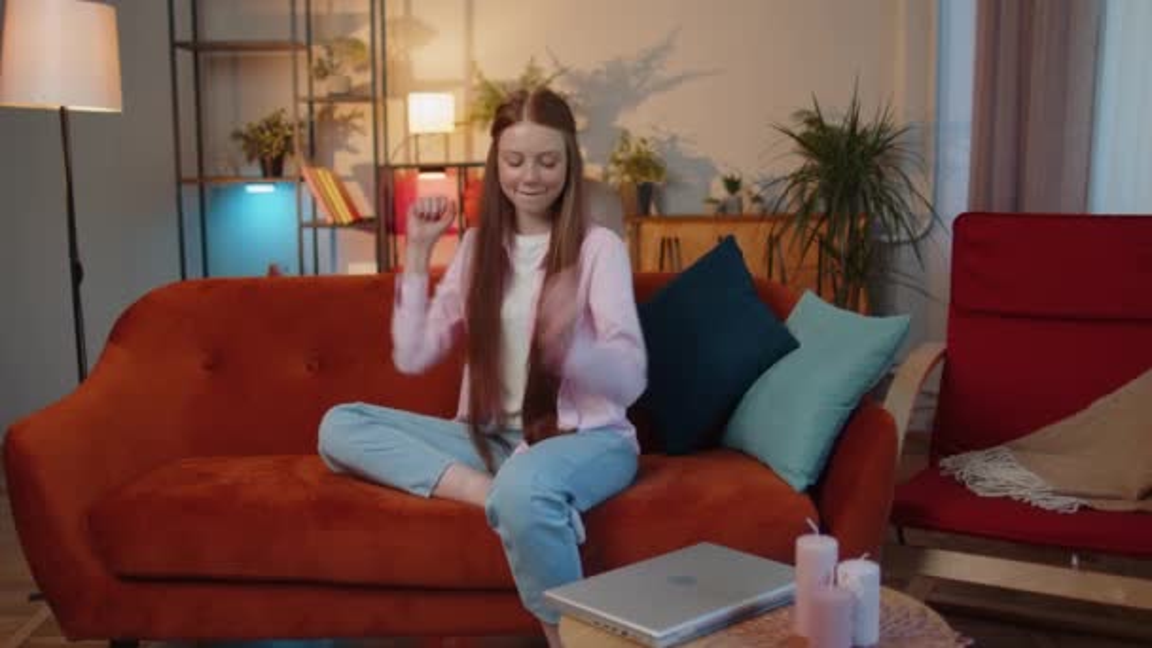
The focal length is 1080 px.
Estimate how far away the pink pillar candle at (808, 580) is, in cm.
119.1
